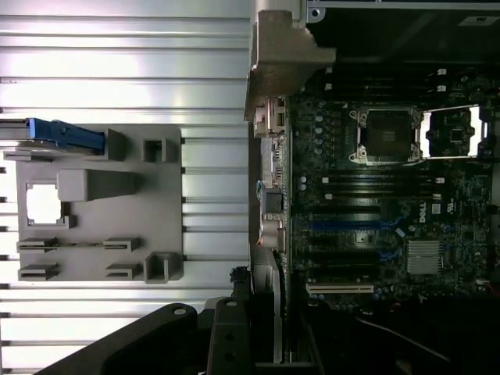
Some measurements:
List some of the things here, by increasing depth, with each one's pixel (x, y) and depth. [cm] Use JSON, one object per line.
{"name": "blue connector", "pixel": [63, 134], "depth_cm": 28.4}
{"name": "green computer motherboard", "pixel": [386, 172], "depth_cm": 39.7}
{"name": "silver heat sink", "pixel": [424, 256], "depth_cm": 39.9}
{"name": "blue connector", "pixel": [316, 225], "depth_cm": 40.0}

